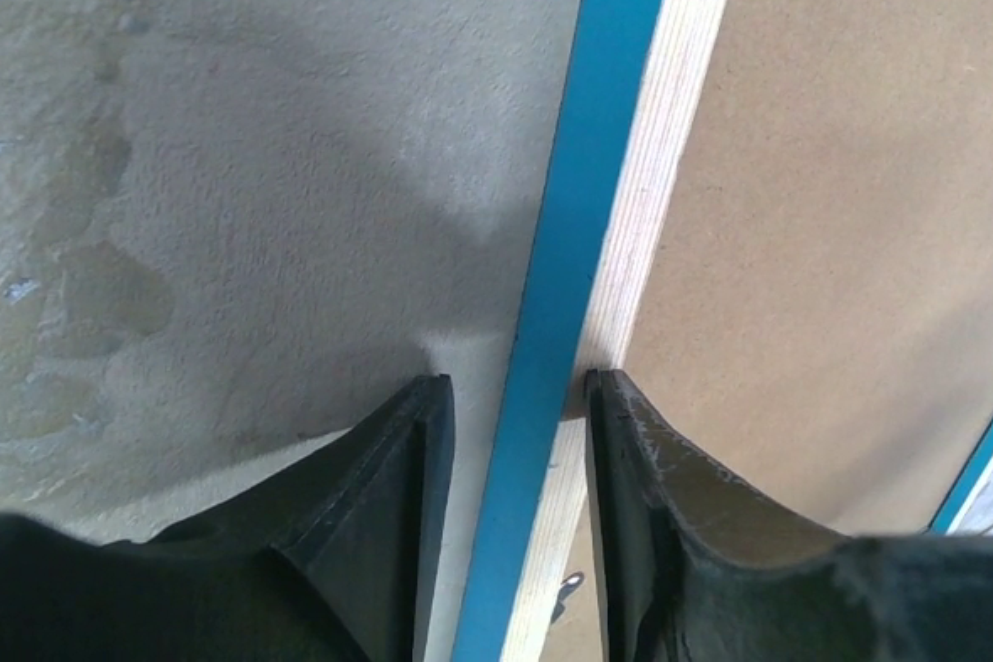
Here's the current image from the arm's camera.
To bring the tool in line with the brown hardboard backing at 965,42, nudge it right.
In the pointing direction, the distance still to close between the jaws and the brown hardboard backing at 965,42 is 3.5 inches.
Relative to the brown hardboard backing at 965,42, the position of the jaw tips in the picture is lower.
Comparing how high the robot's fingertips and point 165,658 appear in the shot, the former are higher.
